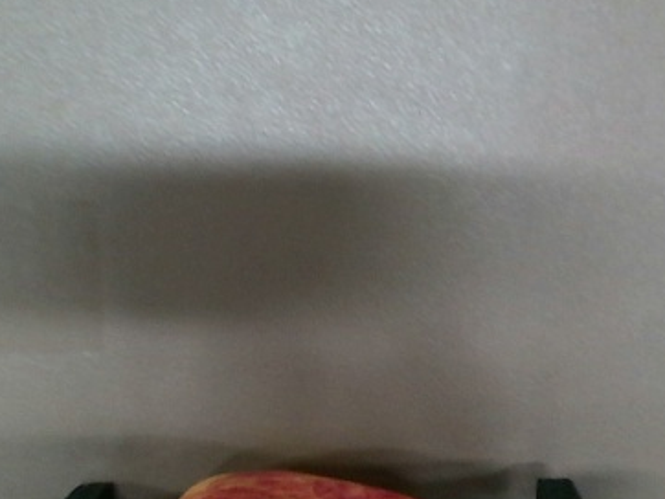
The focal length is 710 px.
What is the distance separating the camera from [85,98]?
0.432ft

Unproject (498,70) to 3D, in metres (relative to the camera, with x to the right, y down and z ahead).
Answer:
(0.032, -0.035, 0.135)

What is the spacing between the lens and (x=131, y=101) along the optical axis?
0.434 ft

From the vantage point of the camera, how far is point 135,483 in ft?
0.47

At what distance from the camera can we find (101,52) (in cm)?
13.1

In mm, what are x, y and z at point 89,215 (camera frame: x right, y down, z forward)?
(-45, -6, 135)

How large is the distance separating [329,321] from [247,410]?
2.4cm

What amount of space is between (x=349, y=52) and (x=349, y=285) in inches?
1.76

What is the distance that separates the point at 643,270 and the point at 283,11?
89 millimetres

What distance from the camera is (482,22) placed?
134mm

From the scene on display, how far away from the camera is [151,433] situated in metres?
0.14

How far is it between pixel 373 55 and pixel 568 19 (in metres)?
0.04

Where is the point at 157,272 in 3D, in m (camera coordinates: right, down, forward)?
(-0.033, 0.004, 0.137)

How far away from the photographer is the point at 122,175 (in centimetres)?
13.4

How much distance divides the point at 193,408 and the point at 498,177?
75 millimetres

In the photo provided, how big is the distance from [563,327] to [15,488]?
0.11 meters

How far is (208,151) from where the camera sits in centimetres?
13.4

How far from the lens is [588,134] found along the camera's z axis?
138 mm
